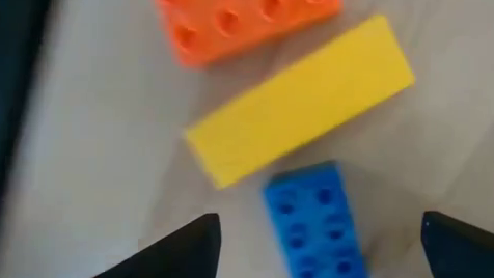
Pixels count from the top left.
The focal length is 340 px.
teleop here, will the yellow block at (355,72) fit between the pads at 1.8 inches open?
Yes.
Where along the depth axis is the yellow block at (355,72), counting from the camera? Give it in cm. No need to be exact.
11 centimeters.
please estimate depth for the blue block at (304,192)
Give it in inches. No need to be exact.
5 inches.
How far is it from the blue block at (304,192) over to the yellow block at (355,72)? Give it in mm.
46 millimeters.
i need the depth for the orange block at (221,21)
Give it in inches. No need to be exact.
4 inches.
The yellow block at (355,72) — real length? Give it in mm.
77 millimeters.
